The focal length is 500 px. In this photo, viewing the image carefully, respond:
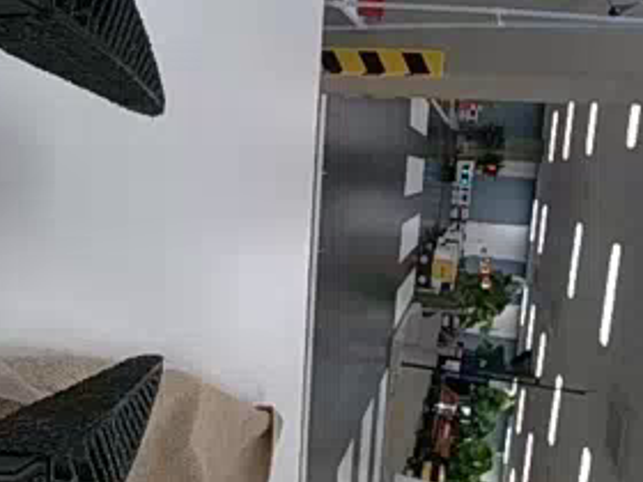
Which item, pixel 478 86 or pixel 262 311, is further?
pixel 478 86

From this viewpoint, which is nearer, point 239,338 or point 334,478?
point 239,338

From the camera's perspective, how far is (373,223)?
16.572 feet

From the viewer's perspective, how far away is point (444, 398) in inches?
417.45

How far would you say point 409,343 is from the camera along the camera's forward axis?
7978 millimetres

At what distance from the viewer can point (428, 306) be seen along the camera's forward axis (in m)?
8.961

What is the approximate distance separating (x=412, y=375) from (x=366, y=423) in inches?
117.71

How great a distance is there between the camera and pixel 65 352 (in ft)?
0.881

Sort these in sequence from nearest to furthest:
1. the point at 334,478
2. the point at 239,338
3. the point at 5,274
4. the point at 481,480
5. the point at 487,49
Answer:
1. the point at 5,274
2. the point at 239,338
3. the point at 487,49
4. the point at 334,478
5. the point at 481,480

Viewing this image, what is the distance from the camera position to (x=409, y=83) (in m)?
2.361

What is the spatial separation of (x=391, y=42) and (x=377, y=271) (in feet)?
11.862

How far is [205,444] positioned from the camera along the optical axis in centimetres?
39.1

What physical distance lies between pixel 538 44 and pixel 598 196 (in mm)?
6197

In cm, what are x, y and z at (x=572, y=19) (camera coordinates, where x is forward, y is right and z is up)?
(178.8, 94.9, 83.7)

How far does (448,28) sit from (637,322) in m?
4.407

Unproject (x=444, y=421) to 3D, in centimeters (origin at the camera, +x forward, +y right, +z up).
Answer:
(1023.5, 257.7, -376.4)

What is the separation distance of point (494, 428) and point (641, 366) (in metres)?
6.469

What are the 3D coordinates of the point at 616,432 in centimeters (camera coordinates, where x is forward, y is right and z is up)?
(512.8, 318.5, -207.4)

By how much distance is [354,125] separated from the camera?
3.967 m

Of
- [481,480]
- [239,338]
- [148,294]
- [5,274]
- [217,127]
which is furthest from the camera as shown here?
[481,480]

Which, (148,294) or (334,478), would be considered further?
(334,478)

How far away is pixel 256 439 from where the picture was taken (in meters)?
0.455

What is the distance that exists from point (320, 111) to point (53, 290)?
299.1 centimetres
